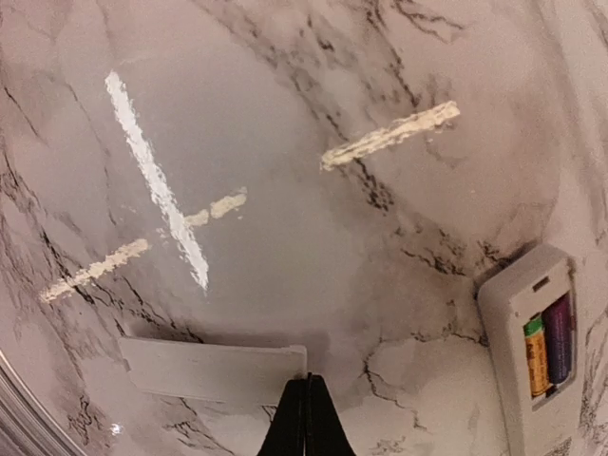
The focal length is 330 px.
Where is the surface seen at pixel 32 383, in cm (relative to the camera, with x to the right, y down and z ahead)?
(-12.4, 7.4, 10.6)

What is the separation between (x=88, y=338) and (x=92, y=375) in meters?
0.019

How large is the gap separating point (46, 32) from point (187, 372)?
122 millimetres

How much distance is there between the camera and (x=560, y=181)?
0.091 meters

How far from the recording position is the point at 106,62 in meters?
0.077

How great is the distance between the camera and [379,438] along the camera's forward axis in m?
0.116

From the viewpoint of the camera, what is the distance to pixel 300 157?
0.087 meters

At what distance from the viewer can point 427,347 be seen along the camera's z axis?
4.09 inches

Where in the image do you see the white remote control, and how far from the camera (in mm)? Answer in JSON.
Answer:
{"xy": [518, 323], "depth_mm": 80}

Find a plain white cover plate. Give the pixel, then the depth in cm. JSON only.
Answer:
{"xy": [214, 370], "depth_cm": 9.2}

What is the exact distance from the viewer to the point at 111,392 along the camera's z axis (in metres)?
0.106

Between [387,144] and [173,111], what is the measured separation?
2.36 inches

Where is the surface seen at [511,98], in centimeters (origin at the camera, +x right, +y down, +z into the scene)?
(6.9, -4.1, 8.4)

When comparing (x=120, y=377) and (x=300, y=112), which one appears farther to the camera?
(x=120, y=377)

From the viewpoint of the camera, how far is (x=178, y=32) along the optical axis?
0.252ft

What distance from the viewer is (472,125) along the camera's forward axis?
0.086m
